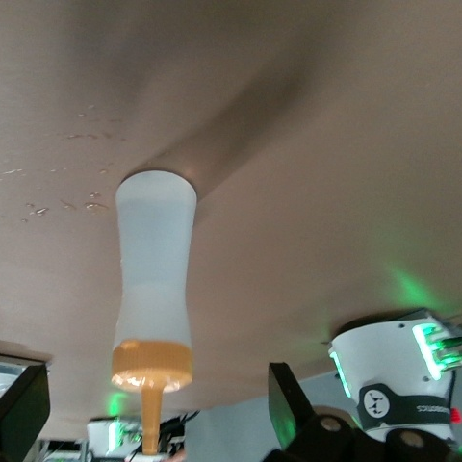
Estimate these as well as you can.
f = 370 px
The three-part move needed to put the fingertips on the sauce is 0.4 in left, 0.0 in up and 3.1 in forward.
